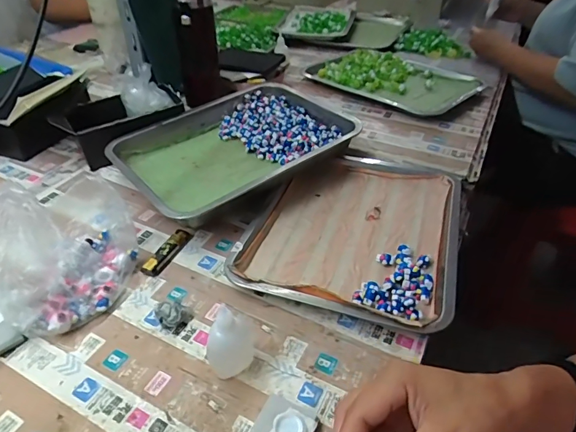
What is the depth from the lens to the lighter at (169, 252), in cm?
53.5
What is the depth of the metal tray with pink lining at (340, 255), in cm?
56.3
